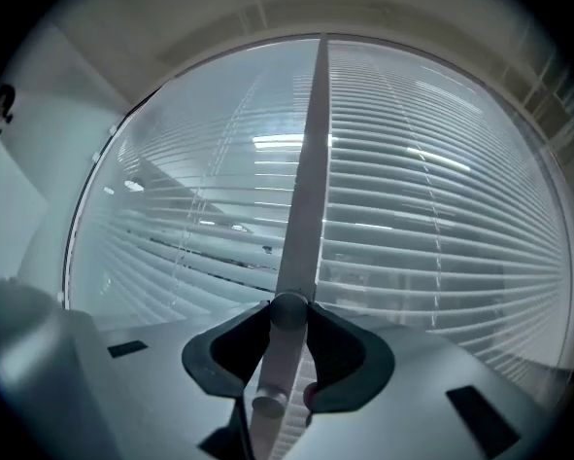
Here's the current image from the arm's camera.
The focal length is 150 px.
**Question:** Which of the two, pixel (284, 330) or pixel (210, 233), is further from the camera?
**Answer:** Pixel (210, 233) is the farther one.

**Question:** Locate a small round knob and estimate the distance from the camera (centimetres). If something is missing from the image, reply n/a.
**Answer:** (288, 307), 10.7 cm

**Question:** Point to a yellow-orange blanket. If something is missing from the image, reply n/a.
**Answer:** n/a

